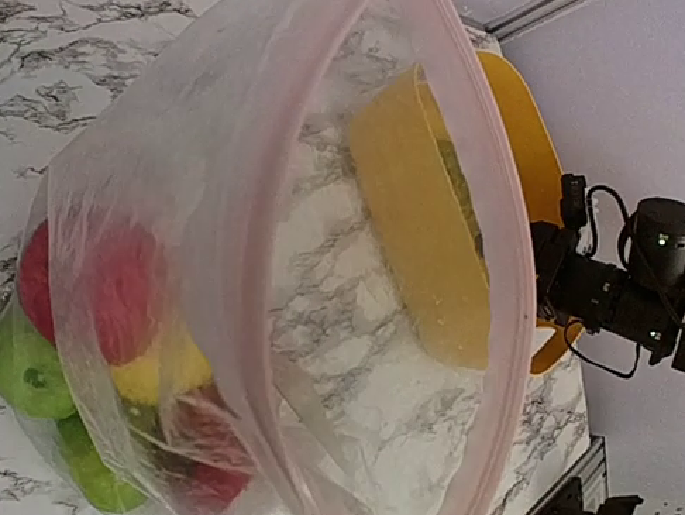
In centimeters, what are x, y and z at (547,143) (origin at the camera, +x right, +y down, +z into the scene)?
(22.9, -13.1, 49.2)

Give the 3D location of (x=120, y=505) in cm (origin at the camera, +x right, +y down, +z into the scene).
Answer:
(-13.8, 14.9, 24.2)

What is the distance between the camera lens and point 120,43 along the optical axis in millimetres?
343

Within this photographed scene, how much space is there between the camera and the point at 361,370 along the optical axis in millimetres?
425

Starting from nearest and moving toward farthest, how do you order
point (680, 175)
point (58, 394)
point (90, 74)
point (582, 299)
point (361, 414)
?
point (58, 394), point (90, 74), point (582, 299), point (361, 414), point (680, 175)

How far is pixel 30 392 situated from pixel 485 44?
0.747 meters

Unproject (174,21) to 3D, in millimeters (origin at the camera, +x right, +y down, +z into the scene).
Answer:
(-150, -212, 375)

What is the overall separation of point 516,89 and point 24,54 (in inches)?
18.94

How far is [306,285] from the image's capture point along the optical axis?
409mm

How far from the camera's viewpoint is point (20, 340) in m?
0.210

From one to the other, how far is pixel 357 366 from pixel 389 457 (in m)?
0.099

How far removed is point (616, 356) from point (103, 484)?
736mm

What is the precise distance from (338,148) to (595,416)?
2.086ft

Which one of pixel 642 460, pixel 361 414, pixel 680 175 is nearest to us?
pixel 361 414

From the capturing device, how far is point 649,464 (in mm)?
633

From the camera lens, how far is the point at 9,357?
0.211 meters

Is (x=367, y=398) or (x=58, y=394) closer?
(x=58, y=394)

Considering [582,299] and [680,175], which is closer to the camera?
[582,299]

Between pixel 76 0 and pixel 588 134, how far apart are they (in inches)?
27.47

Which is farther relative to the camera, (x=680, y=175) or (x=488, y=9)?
(x=488, y=9)

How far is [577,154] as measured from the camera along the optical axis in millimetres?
687

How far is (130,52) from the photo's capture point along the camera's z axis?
34.7 cm

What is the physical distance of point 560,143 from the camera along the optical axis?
706 millimetres
